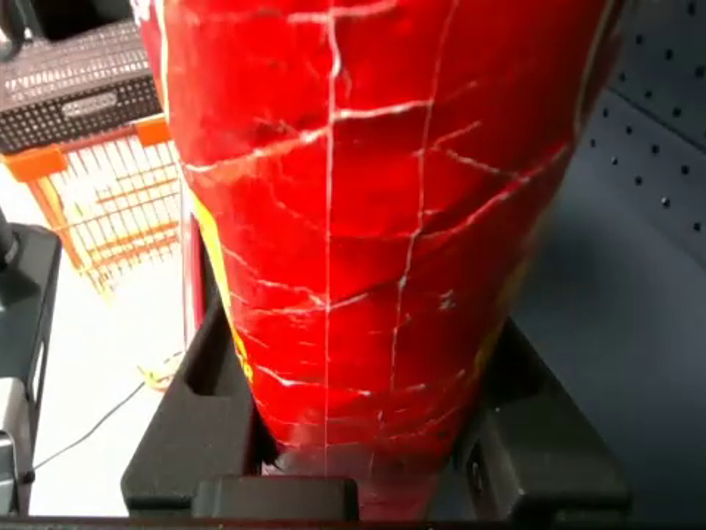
Which is at less depth: the spot at (627, 224) or the spot at (689, 111)?
1) the spot at (689, 111)
2) the spot at (627, 224)
=> 1
What's the camera depth reading for the spot at (594, 223)?
1) 0.788 meters
2) 0.362 meters
3) 0.166 meters
4) 1.719 meters
=> 2
I'm checking: the spot at (71, 103) further than 0.29 meters from the camera?
1) No
2) Yes
=> 2
the spot at (593, 153) vs the spot at (577, 277), which is further away
1) the spot at (593, 153)
2) the spot at (577, 277)
=> 1
What's the z-distance of the spot at (75, 159) from the camera?
1) 0.361 meters
2) 0.098 meters
3) 0.188 meters
4) 0.693 meters
=> 4
